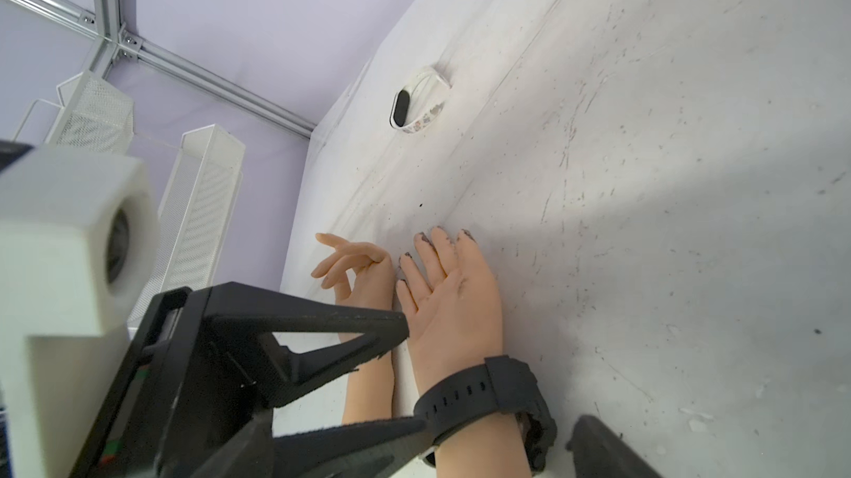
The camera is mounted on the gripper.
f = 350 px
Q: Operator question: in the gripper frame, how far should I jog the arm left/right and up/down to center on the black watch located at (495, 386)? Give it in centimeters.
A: 4.0 to the right; 6.2 down
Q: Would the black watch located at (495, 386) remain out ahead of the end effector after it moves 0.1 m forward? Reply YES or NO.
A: NO
